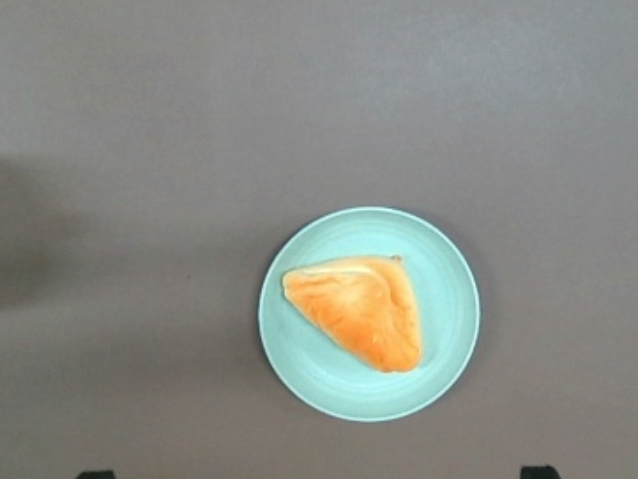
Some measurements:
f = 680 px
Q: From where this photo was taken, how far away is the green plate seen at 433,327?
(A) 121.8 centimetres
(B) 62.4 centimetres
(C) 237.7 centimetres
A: (B) 62.4 centimetres
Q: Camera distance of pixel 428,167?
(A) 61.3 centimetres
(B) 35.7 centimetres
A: (A) 61.3 centimetres
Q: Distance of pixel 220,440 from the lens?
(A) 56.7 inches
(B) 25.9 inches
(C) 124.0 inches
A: (B) 25.9 inches
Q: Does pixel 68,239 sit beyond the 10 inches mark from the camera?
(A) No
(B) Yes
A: (B) Yes
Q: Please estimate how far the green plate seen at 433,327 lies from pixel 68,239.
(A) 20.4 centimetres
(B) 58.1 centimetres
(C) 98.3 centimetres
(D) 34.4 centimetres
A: (D) 34.4 centimetres
